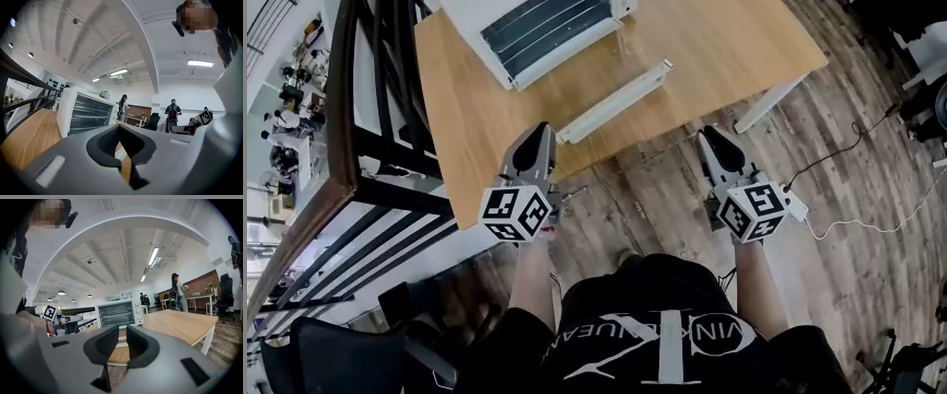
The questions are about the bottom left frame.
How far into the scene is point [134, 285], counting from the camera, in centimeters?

610.7

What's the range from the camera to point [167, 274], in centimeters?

333.8

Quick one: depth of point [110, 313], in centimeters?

53.2

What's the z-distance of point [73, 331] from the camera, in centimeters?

20.7

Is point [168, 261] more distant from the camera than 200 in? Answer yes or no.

No.

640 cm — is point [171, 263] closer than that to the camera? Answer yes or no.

Yes.

